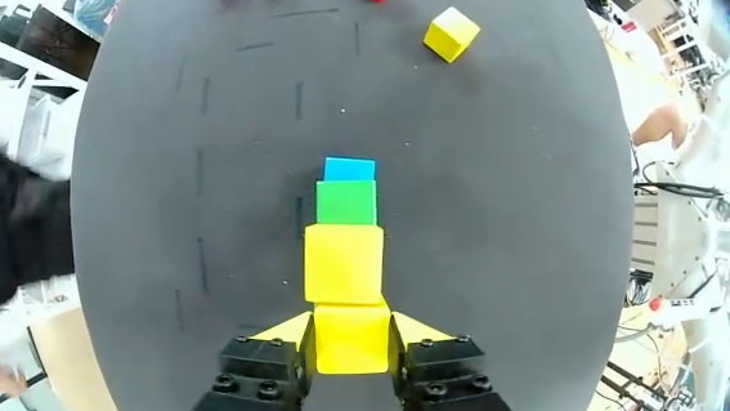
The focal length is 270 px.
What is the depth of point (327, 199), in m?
0.132
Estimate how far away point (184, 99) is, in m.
0.192
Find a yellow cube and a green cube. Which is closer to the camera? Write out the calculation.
Yellow cube: at (451, 32), depth ≈ 15.8 cm
Green cube: at (343, 201), depth ≈ 13.2 cm
Compare the depths: 13.2 < 15.8
Answer: green cube
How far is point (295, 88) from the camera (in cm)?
19.1
